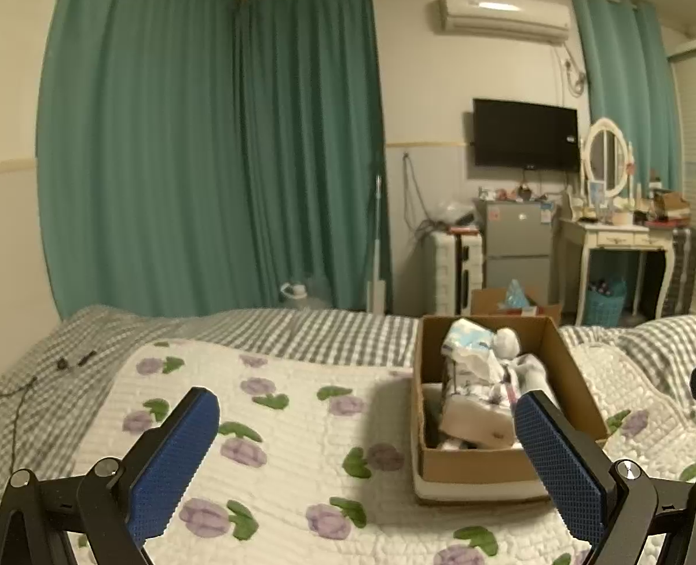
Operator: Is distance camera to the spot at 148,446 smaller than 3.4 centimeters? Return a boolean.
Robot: False
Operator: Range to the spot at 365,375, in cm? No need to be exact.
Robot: 51 centimeters.
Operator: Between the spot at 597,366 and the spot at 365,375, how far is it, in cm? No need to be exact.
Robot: 36 centimeters.
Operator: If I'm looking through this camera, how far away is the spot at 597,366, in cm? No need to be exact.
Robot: 43 centimeters.
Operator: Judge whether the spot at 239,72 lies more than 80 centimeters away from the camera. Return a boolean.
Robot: True
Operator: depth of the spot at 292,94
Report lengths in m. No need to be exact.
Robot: 2.13 meters.
